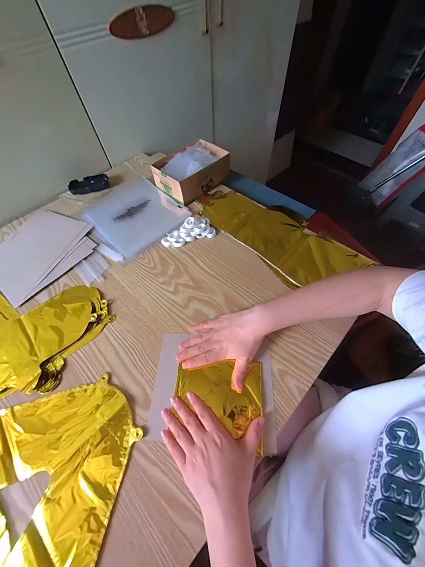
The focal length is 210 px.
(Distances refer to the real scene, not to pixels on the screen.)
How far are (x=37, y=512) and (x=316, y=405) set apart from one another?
1.517ft

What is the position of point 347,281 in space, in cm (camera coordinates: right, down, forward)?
(21.2, -0.3, 33.9)

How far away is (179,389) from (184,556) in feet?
0.601

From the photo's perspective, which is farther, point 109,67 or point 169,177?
point 109,67

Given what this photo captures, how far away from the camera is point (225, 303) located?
430mm

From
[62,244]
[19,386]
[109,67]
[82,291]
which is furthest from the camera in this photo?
[109,67]

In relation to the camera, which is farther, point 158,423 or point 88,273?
point 88,273

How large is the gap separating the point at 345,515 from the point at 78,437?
36.4 cm

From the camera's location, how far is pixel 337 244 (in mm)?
503

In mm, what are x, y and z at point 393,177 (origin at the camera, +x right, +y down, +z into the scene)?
(1409, -821, 1695)

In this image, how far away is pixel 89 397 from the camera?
34.6 centimetres

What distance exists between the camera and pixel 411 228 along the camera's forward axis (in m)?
1.667

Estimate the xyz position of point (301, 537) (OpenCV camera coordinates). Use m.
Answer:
(0.133, 0.379, 0.315)

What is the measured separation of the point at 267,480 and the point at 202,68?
1.128 metres

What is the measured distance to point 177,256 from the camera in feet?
1.639

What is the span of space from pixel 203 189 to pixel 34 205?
48.9 centimetres

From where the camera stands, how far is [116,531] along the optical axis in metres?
0.266

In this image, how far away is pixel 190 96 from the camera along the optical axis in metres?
0.812

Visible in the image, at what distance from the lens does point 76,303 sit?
438 millimetres

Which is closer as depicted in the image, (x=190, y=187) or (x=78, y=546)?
(x=78, y=546)

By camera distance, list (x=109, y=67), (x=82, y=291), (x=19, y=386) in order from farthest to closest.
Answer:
(x=109, y=67)
(x=82, y=291)
(x=19, y=386)

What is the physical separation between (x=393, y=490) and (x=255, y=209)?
1.814 ft

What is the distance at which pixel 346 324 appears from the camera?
395mm
